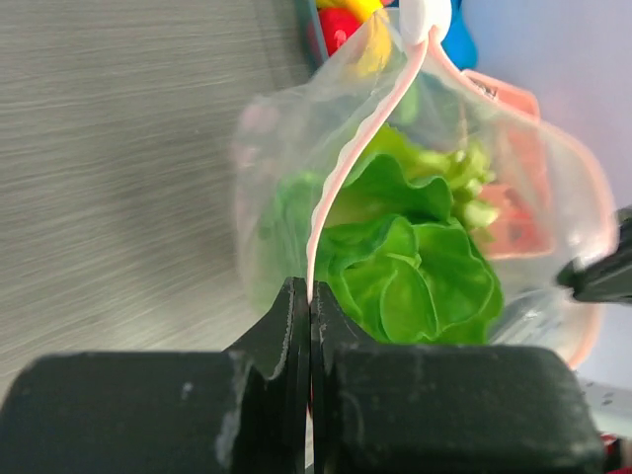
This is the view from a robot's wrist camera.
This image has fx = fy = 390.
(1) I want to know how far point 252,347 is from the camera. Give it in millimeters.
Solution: 82 mm
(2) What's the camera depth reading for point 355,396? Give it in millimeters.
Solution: 33 mm
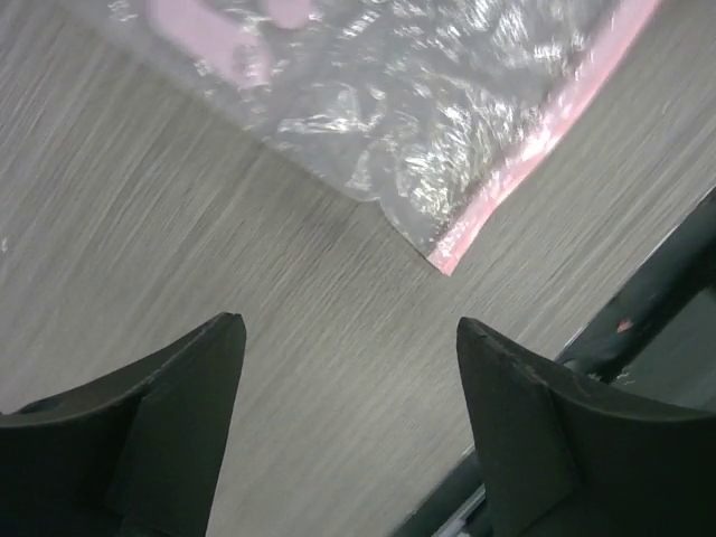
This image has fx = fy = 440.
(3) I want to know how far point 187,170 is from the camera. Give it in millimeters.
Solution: 254 mm
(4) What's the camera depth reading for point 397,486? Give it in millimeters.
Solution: 300 mm
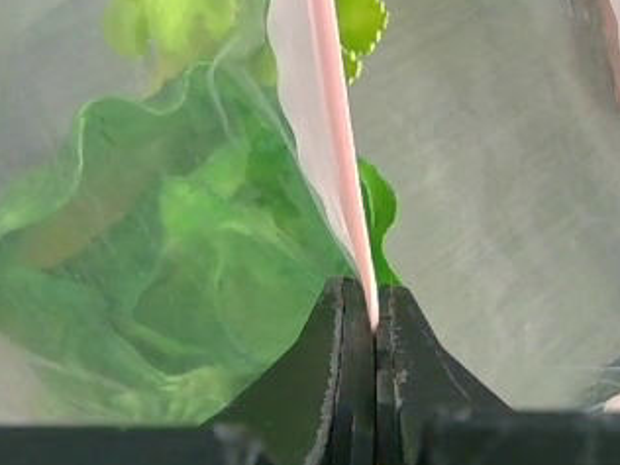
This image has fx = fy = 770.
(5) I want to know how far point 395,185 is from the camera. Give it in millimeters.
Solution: 505 mm
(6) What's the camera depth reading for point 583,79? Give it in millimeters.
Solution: 591 mm
